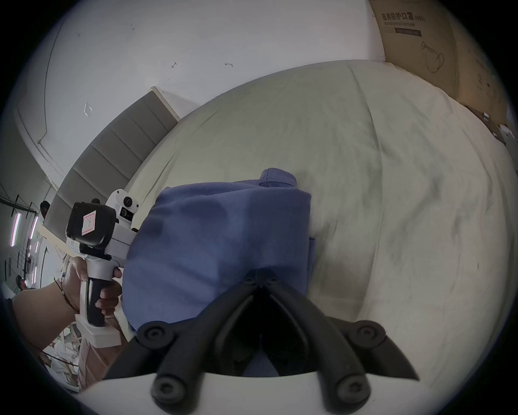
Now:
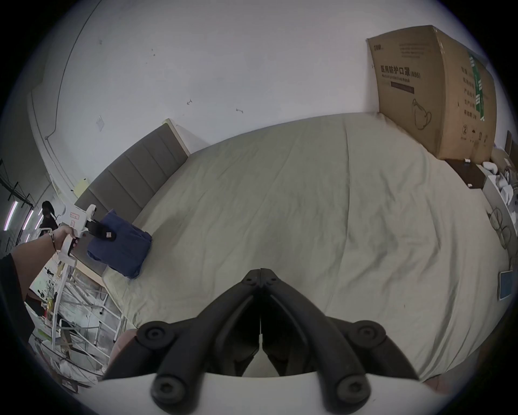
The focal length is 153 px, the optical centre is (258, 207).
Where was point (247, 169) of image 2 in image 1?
[234, 109]
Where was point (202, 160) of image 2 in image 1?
[190, 118]
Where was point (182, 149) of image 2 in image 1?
[171, 114]
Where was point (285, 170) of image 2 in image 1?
[280, 99]
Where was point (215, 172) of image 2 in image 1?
[200, 122]
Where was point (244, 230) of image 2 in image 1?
[222, 162]
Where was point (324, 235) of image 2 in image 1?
[343, 149]
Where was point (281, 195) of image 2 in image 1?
[274, 118]
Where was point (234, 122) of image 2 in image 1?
[224, 78]
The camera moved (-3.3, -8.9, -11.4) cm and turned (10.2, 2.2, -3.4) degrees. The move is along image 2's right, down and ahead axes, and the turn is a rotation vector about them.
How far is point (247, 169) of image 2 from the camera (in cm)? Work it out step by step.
Same point in image 1: (234, 109)
Lens distortion: too large to triangulate
Depth ≈ 57.7 cm
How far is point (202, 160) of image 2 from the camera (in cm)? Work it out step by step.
Same point in image 1: (190, 118)
Lens distortion: too large to triangulate
Depth ≈ 89.3 cm
